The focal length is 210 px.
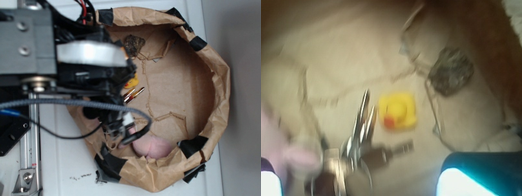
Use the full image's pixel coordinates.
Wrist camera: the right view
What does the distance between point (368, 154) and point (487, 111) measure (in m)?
0.110

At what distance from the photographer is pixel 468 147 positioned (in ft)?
0.630

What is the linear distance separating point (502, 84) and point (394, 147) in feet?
0.352

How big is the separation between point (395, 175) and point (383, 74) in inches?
3.50

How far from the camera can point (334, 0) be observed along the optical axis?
0.195m

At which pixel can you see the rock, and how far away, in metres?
(451, 70), 0.180 metres

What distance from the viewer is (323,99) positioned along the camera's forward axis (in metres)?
0.187

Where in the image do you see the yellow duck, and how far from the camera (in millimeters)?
[398,110], 173 millimeters

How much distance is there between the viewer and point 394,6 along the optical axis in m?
0.206

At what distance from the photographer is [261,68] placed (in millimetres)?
182

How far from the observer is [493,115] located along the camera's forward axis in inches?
7.78

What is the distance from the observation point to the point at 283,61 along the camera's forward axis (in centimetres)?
18.7

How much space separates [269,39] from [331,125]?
0.102m

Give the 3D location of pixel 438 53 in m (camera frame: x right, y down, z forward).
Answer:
(0.043, -0.041, 0.203)

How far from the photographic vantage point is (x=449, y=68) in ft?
0.588

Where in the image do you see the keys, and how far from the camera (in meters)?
[358, 145], 0.184 meters

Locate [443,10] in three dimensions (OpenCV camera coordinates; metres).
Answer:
(0.050, -0.082, 0.209)
